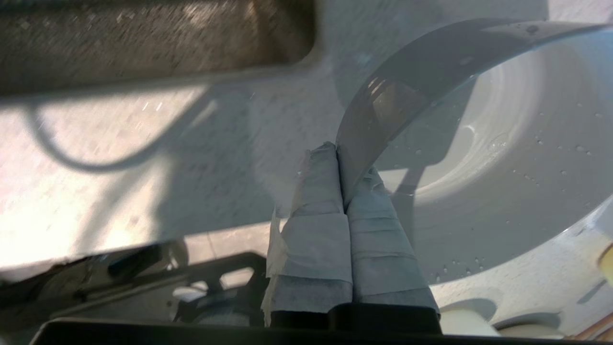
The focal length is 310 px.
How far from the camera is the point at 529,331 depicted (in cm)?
38.5

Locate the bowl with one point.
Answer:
(484,158)

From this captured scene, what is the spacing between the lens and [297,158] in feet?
0.625
